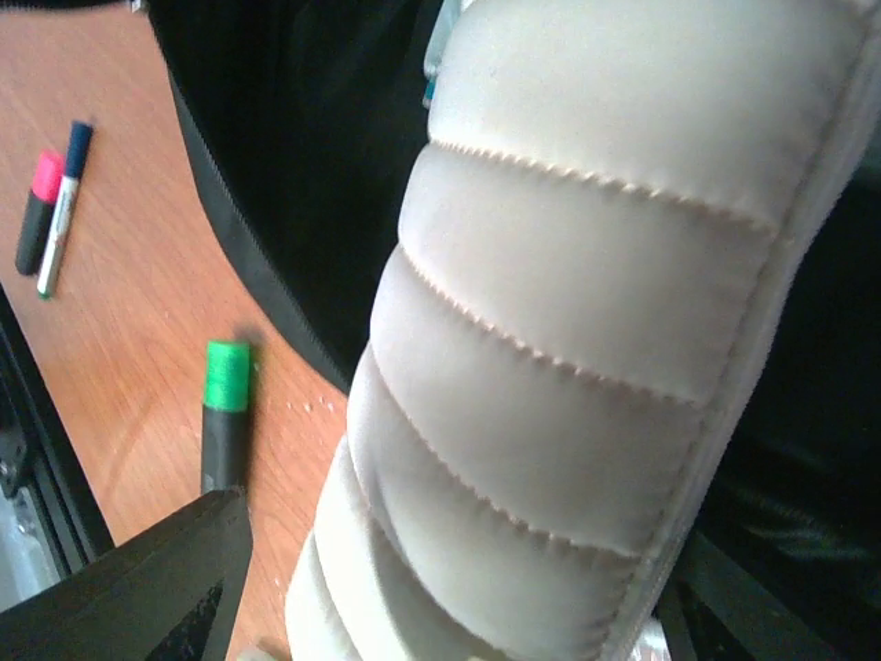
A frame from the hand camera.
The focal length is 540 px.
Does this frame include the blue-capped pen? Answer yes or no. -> Yes.
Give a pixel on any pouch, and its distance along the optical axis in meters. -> (592, 303), 0.067 m
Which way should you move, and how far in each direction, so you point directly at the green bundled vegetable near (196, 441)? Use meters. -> Can't see any green bundled vegetable.
